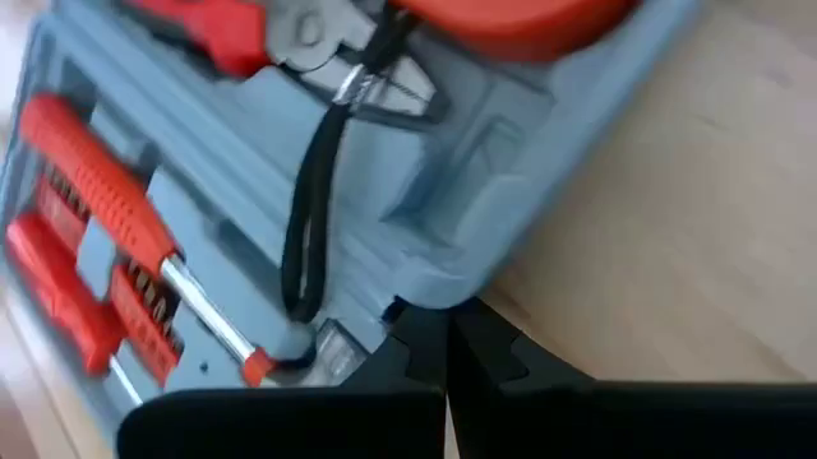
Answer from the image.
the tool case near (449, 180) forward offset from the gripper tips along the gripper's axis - 7 mm
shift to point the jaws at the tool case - 0 mm right, 31 mm up
